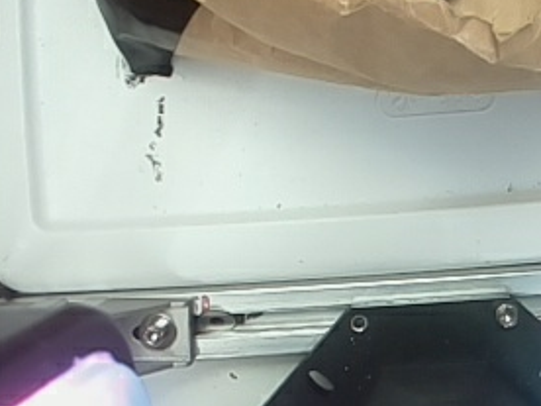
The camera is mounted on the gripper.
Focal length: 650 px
Camera distance of the point at (238, 189)? No need to be exact.

About 28 centimetres

Please determine how far apart the point at (136, 118) and the point at (473, 208) are. No need to be exact.

About 15 centimetres

From this vantage point, how far off is the point at (473, 208)? No need to be exact.

About 27 centimetres

What's the depth of the point at (447, 199) in this frame? No need to be exact.

About 27 centimetres

What's the distance from my viewpoint to the point at (169, 342)? No need to be exact.

About 29 centimetres

Estimate the camera's range to the point at (136, 118). No need to be exact.

About 29 centimetres

